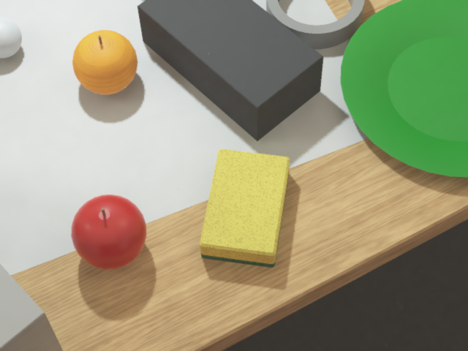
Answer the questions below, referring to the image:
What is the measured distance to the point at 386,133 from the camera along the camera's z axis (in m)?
0.867

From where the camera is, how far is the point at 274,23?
0.884m

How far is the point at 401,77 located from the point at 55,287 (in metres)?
0.379

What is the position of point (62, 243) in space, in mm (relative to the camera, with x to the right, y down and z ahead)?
(-150, 60, 830)

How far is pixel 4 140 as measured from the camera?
88.7cm

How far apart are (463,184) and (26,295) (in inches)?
15.65

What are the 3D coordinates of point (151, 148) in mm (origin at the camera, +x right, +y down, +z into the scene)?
(-77, -25, 879)

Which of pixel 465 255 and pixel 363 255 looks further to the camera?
pixel 465 255

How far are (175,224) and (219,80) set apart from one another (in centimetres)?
13.6

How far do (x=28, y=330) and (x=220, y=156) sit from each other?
0.240 m

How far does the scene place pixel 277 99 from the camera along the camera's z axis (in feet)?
2.797

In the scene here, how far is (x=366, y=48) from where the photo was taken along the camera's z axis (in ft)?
3.014

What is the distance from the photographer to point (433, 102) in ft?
2.936

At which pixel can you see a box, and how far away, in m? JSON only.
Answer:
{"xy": [235, 58], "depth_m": 0.864}

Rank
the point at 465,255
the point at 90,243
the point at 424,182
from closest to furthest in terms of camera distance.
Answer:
the point at 90,243 → the point at 424,182 → the point at 465,255

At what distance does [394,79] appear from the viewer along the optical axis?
2.984ft

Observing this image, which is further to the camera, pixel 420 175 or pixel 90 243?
pixel 420 175

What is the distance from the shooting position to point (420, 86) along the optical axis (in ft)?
2.967
